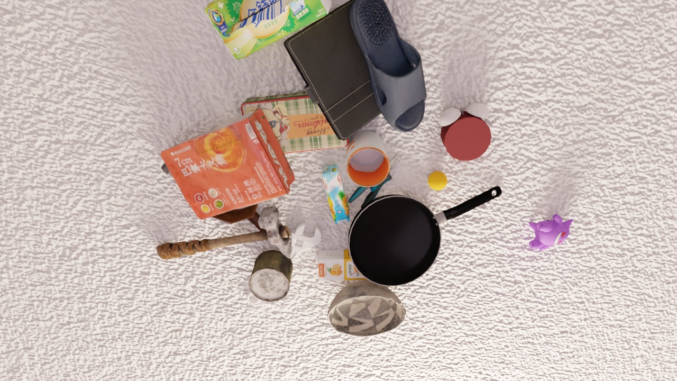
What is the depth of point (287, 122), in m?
0.937
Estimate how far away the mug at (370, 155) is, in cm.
96.3
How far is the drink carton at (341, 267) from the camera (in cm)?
111.4
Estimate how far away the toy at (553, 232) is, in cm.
106.6
